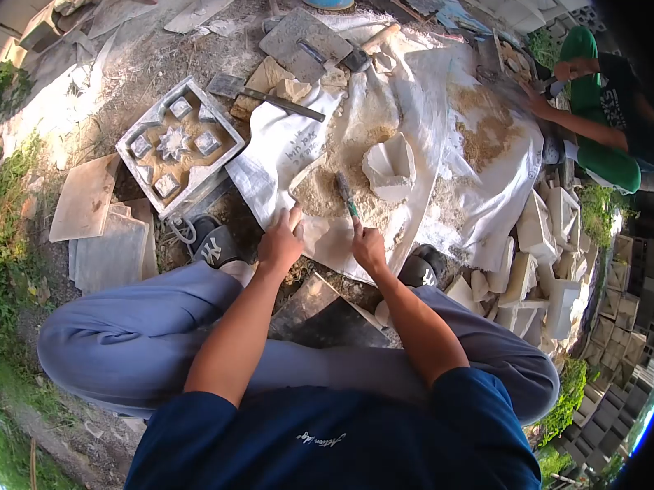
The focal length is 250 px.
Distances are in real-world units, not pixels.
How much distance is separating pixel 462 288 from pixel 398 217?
1.025 ft

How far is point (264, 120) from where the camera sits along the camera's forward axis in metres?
0.503

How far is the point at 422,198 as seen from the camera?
638 millimetres

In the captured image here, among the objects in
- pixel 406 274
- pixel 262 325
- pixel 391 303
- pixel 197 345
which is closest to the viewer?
pixel 197 345

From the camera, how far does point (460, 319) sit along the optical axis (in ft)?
1.521

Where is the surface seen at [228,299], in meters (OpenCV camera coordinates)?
(-0.190, 0.106, 0.458)

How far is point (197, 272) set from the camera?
0.446 metres

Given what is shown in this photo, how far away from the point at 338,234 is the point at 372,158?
0.202 meters

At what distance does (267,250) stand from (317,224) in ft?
0.528

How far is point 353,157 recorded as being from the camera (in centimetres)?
62.0

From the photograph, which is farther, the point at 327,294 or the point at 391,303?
the point at 327,294

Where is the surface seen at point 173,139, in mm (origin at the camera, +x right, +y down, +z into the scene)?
(-308, -222, 418)

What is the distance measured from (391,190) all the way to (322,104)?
26.7 cm

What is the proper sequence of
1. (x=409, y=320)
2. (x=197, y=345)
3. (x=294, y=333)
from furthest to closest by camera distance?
(x=294, y=333)
(x=409, y=320)
(x=197, y=345)

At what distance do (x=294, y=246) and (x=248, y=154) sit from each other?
0.204 meters

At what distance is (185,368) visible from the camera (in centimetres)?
26.5

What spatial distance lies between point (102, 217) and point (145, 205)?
0.125m

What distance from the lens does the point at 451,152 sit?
24.99 inches

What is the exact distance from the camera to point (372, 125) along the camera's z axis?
0.626 m

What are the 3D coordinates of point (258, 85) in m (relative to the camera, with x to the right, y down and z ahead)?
(-0.160, -0.406, 0.532)

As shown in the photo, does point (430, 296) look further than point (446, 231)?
No

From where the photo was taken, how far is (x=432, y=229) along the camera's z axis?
0.657 m

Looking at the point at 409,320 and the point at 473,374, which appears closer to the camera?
the point at 473,374
